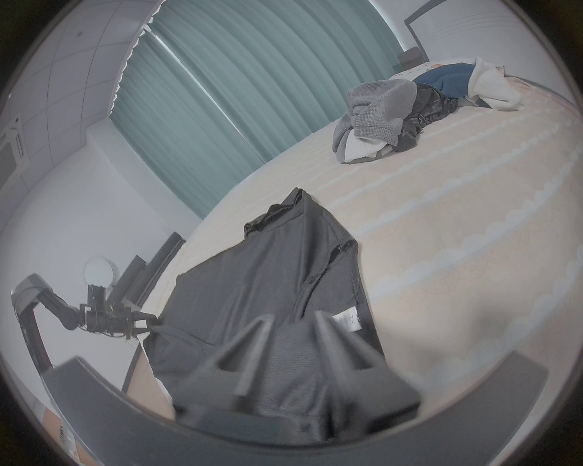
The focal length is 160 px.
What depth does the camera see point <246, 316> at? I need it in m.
0.185
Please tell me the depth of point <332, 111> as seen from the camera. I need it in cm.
116.7
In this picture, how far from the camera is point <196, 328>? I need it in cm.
22.5
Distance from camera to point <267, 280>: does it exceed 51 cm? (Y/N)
N.
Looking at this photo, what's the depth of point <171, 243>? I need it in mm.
2000
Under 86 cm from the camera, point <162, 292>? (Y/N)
Y.
